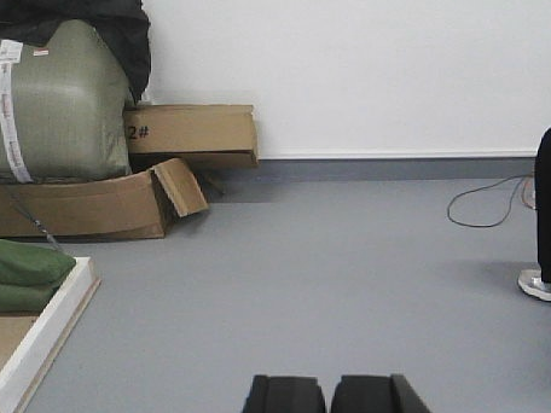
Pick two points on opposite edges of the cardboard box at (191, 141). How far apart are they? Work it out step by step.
Physical size ≈ 25.2 cm
Opposite edges: (191, 105), (191, 167)
Size in pixels = 167 - 105 = 62 px
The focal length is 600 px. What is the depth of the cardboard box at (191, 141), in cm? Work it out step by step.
Depth = focal length · physical size / size in pixels = 600 · 25.2 / 62 = 243.9 cm
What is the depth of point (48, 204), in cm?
206.6
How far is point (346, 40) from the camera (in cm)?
236.4
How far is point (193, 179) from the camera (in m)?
2.35
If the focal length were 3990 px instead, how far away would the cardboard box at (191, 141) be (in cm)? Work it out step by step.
Depth = focal length · physical size / size in pixels = 3990 · 25.2 / 62 = 1621.7 cm
